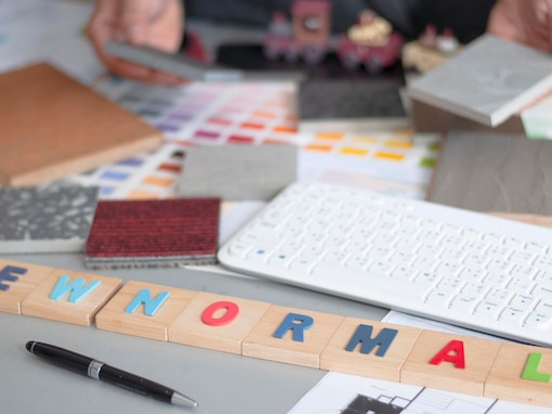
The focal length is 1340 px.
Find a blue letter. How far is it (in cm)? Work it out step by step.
Location: (369, 341)
Endpoints: (345, 346), (394, 338)
Size in the image = √((394 − 345)² + (346 − 338)²) = 50 px
Real size ≈ 3.8 cm
Depth = focal length × real size / size in the image = 1340 × 3.8 / 50 = 101.8 cm
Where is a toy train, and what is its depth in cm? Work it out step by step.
Location: (320, 42)
Endpoints: (268, 29), (401, 47)
Size in the image = √((401 − 268)² + (47 − 29)²) = 134 px
Real size ≈ 15.6 cm
Depth = focal length × real size / size in the image = 1340 × 15.6 / 134 = 156.0 cm
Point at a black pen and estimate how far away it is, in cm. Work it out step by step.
Location: (106, 374)
Endpoints: (26, 344), (195, 404)
Size in the image = √((195 − 26)² + (404 − 344)²) = 179 px
Real size ≈ 13.8 cm
Depth = focal length × real size / size in the image = 1340 × 13.8 / 179 = 103.3 cm
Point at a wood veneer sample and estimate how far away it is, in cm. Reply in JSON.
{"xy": [34, 124], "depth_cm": 140.3}
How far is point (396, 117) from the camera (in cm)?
138.1
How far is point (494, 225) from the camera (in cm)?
115.9
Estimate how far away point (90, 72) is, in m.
1.604
